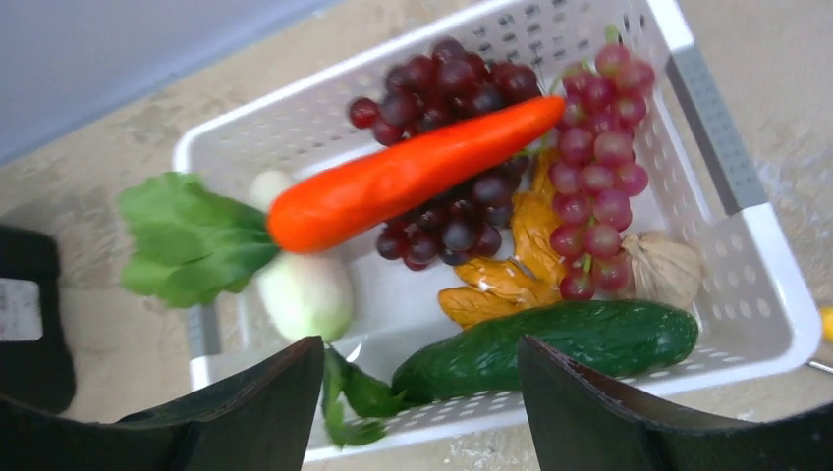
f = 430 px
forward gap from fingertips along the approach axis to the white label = 5.4 in
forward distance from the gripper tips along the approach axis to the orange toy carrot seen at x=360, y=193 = 3.9 in
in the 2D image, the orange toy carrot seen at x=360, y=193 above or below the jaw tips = above
